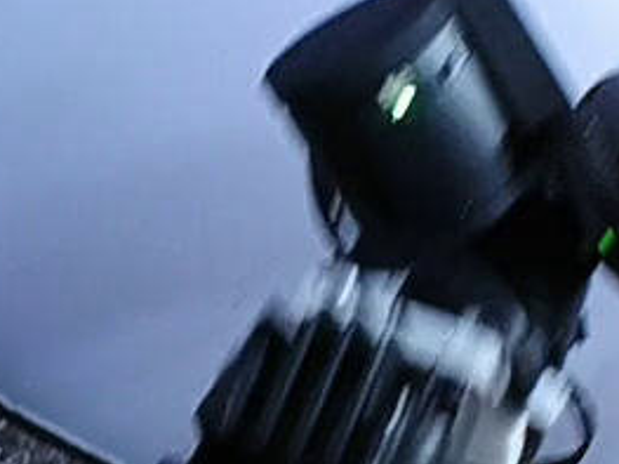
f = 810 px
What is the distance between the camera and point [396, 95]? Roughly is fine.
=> Roughly 19cm
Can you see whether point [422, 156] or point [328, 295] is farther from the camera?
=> Point [422, 156]
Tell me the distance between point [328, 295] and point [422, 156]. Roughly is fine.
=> Roughly 9cm
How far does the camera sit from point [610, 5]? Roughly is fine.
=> Roughly 50cm
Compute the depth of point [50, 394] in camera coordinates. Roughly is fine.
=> Roughly 62cm
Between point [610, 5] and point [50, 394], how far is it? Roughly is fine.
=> Roughly 51cm
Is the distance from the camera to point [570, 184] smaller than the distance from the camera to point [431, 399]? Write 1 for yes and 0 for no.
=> 0
